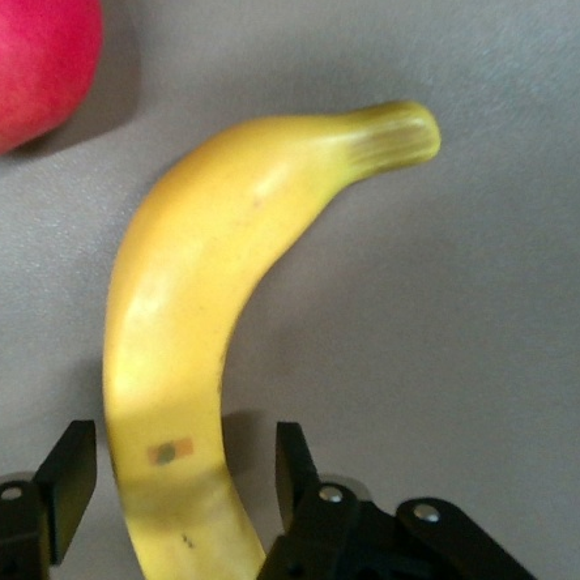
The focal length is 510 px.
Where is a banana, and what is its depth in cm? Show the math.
Position in the image: (235, 201)
Edge pixels: (132, 542), (313, 117)
Span in the image = √((313 − 132)² + (542 − 117)²) = 462 px
Actual span ≈ 12.5 cm
Depth = focal length × actual span ÷ span in the image = 510 × 12.5 ÷ 462 = 13.8 cm
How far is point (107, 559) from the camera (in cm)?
18.3
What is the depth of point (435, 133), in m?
0.133
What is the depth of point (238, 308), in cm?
13.5
